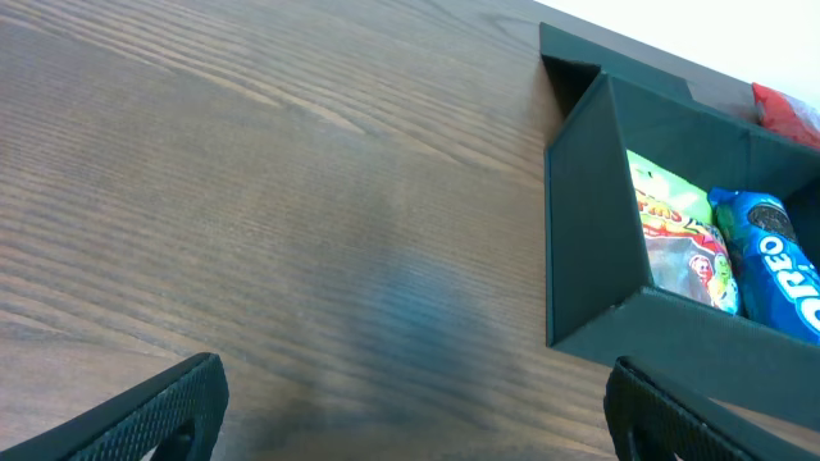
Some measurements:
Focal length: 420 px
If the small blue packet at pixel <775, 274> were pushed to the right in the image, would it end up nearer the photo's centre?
no
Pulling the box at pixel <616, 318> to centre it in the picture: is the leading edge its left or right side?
left
